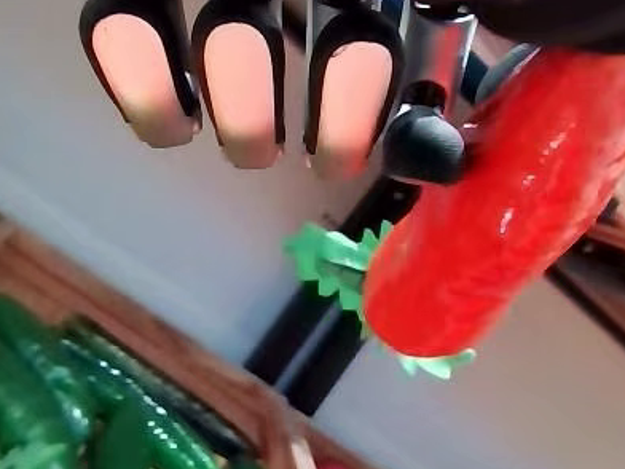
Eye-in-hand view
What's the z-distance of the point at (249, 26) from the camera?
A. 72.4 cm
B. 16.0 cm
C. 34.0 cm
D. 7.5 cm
D

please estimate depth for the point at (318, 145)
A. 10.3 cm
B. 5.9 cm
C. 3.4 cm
A

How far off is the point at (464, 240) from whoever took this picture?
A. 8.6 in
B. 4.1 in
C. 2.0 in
B

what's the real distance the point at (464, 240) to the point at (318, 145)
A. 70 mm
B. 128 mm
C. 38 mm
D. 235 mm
C

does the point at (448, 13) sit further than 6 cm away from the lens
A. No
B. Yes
B

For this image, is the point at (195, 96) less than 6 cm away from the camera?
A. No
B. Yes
A

